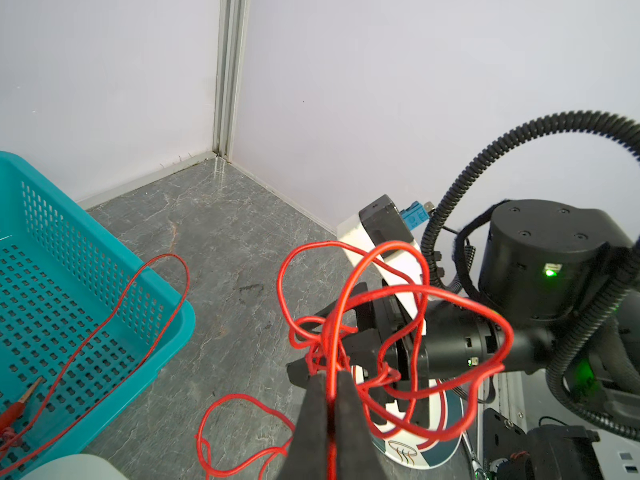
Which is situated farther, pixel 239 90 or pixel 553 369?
pixel 239 90

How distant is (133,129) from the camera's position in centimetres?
50.0

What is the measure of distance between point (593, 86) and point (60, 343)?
2.486 feet

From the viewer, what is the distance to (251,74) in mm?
589

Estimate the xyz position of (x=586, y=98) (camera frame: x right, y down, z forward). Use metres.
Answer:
(0.385, -0.191, 0.377)

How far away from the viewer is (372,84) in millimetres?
490

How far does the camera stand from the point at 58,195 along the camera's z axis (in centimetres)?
32.8

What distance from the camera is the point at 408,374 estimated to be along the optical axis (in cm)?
18.3

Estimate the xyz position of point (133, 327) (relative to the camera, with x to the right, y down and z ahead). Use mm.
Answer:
(-230, 101, 339)

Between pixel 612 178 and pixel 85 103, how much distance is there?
818 millimetres

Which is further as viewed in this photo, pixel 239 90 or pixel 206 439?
pixel 239 90

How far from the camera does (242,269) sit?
1.552 feet

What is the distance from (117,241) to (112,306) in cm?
8.7

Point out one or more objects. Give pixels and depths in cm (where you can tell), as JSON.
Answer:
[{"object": "red cable", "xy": [322, 345]}, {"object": "teal basket", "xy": [181, 316], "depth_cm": 28.3}]

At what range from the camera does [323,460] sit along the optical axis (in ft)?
0.203

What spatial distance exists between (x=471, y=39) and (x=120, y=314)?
60.9 centimetres

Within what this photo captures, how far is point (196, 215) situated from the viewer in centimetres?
51.9

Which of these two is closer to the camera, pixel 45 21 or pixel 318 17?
pixel 45 21
